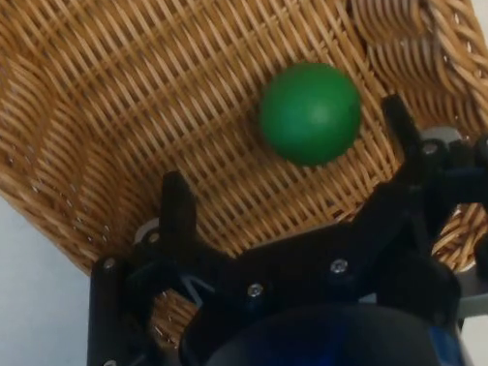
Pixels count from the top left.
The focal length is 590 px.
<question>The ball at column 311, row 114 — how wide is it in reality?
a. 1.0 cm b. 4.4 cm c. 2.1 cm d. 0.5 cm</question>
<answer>b.</answer>
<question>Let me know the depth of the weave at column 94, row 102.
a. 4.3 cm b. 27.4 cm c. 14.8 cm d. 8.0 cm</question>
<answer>b.</answer>
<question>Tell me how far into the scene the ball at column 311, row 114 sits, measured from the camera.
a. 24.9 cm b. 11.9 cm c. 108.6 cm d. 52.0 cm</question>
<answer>a.</answer>
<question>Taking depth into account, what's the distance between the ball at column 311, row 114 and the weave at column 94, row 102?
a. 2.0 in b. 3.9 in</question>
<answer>b.</answer>
